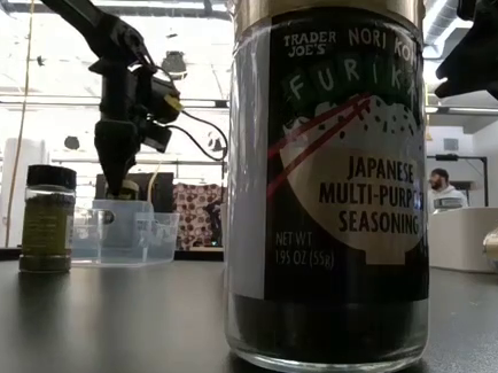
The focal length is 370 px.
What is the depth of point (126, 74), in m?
0.60
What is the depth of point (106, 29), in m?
0.58
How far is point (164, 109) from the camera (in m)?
0.67
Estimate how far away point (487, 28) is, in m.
0.38
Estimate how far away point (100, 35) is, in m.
0.58
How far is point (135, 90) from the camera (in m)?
0.62
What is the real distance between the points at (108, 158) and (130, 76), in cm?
14.8
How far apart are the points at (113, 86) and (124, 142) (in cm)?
10.6
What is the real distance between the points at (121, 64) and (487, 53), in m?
0.54
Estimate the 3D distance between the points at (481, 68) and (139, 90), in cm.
52.4
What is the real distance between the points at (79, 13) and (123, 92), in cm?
12.4
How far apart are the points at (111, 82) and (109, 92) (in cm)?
1.7
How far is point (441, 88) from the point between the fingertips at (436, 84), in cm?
1.9
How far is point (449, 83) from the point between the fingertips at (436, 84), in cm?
2.5
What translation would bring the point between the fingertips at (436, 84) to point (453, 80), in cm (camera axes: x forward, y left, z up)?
1.4, -2.5, 0.8
